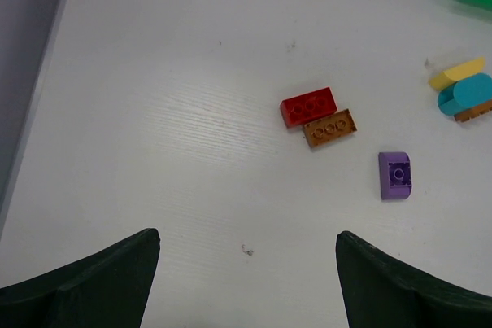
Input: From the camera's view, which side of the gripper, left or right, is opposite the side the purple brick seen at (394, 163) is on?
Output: left
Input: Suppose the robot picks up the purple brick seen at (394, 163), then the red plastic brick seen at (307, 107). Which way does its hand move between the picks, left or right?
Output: left
